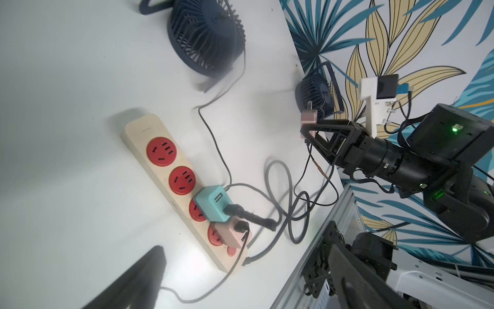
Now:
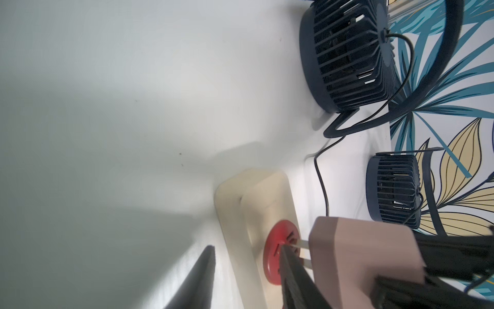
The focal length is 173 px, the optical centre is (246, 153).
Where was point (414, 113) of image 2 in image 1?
[320, 55]
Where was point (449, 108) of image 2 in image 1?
[338, 44]
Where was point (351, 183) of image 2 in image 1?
[253, 121]
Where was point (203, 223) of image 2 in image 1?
[117, 149]
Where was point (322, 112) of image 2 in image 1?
[207, 78]
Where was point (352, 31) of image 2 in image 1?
[186, 24]
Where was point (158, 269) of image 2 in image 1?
[96, 169]
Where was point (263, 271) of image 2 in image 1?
[149, 159]
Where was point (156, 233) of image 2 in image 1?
[89, 154]
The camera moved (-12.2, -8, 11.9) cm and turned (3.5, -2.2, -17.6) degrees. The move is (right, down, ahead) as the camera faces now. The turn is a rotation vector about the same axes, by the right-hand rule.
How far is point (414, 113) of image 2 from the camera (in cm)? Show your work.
In image 1: (320, 55)
Lens distortion: small, but non-square pixels can throw off triangulation
Estimated depth: about 49.4 cm
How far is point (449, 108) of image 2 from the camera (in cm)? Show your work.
In image 1: (338, 44)
Lens distortion: small, but non-square pixels can throw off triangulation
Estimated depth: about 44.5 cm
